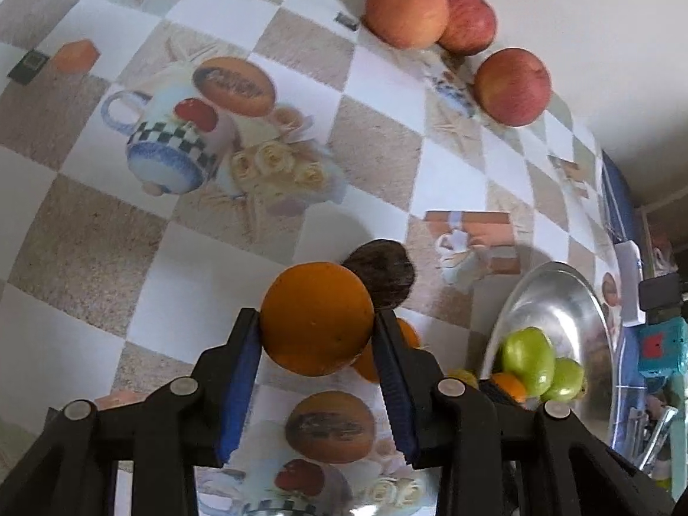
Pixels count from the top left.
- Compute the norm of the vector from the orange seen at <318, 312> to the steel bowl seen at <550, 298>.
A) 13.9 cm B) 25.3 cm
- B
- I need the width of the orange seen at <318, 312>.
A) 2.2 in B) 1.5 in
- B
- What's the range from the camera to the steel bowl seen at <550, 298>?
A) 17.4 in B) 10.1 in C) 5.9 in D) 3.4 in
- B
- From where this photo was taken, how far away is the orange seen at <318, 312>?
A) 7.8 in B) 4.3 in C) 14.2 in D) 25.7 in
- B
